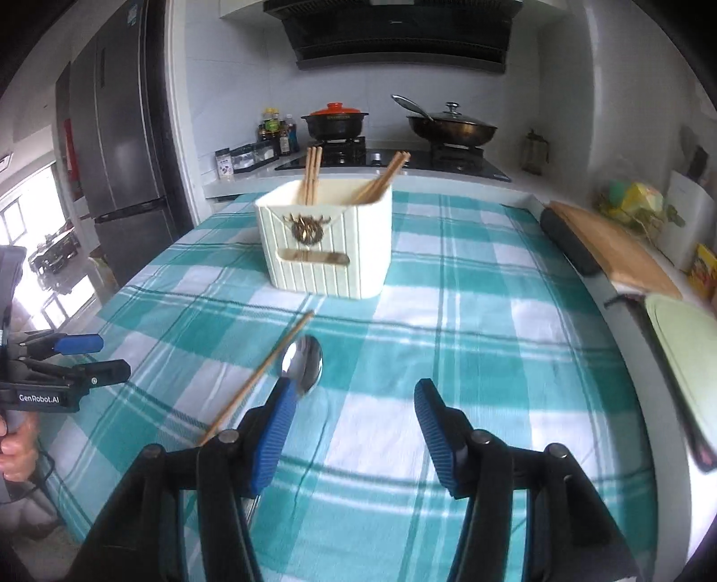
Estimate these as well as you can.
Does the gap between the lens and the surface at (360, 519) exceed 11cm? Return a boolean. True
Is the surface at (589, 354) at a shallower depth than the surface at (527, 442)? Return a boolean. False
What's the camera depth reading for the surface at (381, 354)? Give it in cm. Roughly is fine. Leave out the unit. 29
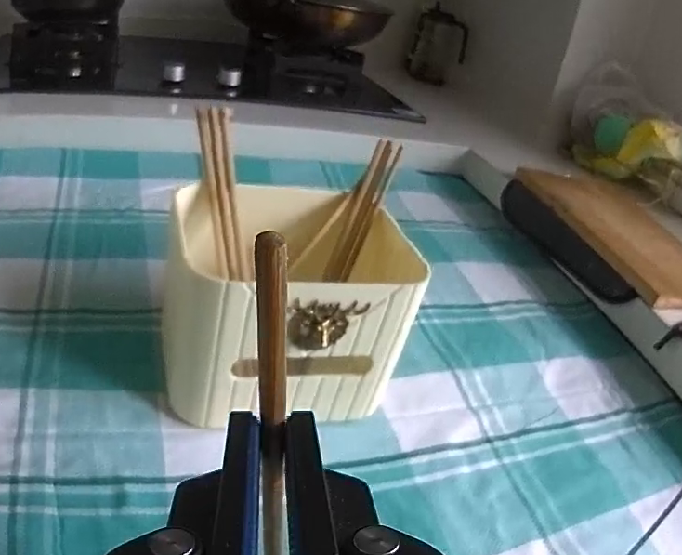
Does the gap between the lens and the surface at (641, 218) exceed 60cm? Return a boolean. True
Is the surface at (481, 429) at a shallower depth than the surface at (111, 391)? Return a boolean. False
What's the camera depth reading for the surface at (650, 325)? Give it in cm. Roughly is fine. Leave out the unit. 58
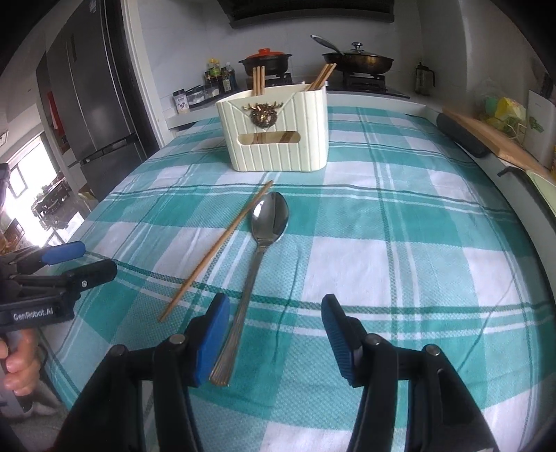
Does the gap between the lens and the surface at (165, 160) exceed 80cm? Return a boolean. False
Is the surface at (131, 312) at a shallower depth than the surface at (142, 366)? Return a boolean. False
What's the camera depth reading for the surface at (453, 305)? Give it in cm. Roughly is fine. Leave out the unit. 14
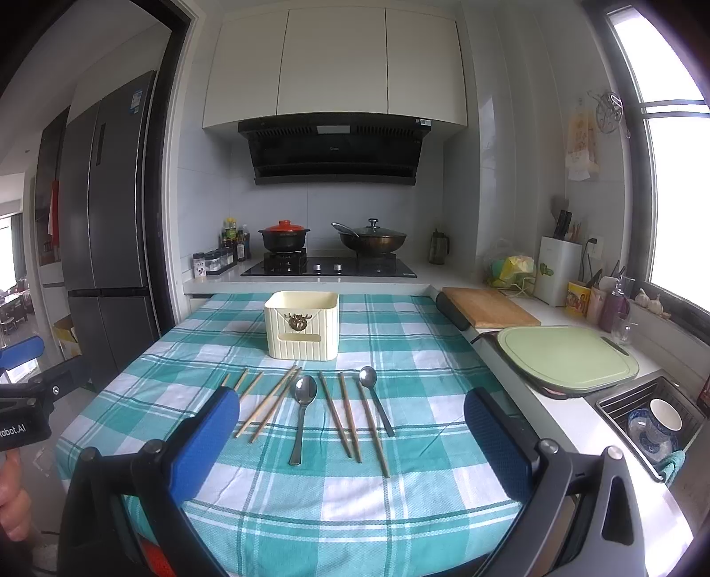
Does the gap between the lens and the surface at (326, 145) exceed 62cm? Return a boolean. True
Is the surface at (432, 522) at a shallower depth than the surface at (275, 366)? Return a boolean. True
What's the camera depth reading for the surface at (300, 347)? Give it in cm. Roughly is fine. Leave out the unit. 60
